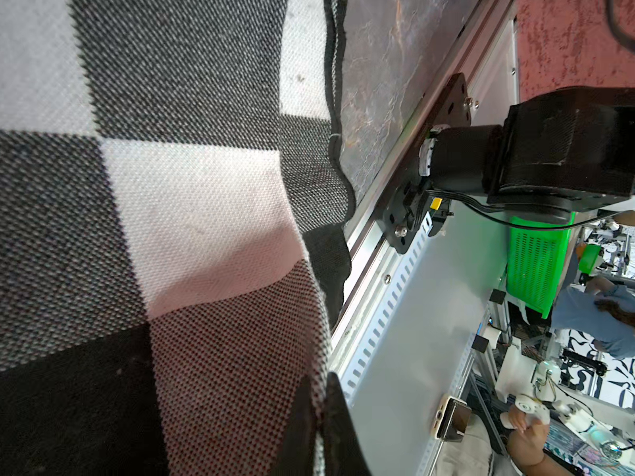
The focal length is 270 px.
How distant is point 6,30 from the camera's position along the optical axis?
68 mm

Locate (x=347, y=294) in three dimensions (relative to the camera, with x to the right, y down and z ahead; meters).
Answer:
(0.027, 0.048, 0.245)

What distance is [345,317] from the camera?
0.250 meters

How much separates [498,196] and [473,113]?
19.8cm

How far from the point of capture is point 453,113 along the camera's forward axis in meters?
0.303

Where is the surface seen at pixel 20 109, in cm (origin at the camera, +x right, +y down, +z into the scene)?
(-8.2, -3.3, 7.3)

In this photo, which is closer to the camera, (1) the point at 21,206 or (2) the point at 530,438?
(1) the point at 21,206

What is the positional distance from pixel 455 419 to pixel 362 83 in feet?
1.891

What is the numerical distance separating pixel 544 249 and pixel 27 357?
0.726m

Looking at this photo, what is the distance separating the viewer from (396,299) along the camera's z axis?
309 millimetres

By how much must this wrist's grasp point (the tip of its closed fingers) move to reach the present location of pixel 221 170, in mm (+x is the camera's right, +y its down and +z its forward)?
(-42, -77, 19)

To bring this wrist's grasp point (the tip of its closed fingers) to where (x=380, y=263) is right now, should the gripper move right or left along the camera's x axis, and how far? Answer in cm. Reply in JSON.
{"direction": "right", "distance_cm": 6.3}

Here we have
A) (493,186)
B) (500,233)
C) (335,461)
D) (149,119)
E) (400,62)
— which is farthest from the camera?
(500,233)

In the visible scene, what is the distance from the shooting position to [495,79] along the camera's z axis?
0.389m

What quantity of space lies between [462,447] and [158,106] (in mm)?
952

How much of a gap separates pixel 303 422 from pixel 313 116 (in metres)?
0.148

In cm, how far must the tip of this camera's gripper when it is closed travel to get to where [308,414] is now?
2.2

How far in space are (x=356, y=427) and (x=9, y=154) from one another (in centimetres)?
34.5

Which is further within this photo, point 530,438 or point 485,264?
point 530,438

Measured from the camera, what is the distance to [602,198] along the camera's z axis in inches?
7.14

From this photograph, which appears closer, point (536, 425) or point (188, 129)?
point (188, 129)

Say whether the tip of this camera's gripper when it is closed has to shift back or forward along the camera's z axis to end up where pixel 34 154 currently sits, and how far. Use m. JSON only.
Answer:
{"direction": "back", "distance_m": 0.019}

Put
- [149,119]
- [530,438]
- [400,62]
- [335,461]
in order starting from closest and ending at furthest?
[335,461] → [149,119] → [400,62] → [530,438]

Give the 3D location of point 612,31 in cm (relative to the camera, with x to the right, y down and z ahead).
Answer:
(40.7, -26.7, 36.4)

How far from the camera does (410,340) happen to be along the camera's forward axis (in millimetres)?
359

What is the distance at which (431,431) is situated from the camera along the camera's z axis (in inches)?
19.30

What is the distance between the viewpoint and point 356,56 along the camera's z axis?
7.85 inches
